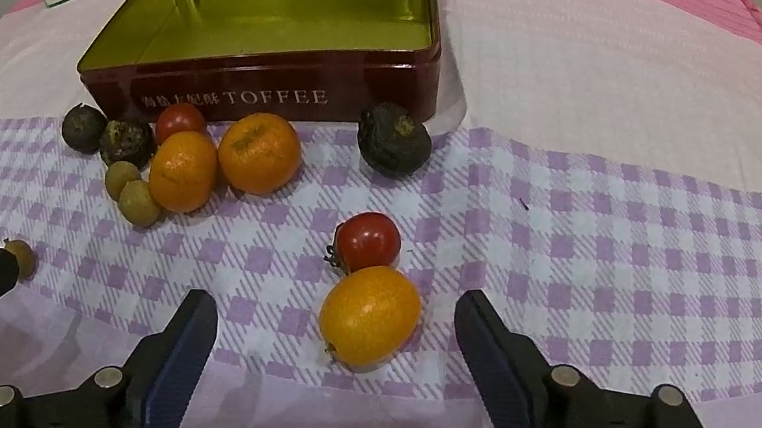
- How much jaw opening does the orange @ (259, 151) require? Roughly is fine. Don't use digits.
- forty-one millimetres
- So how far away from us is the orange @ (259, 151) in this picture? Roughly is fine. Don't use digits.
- one hundred ninety millimetres
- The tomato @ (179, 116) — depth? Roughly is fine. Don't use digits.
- two hundred eighteen millimetres
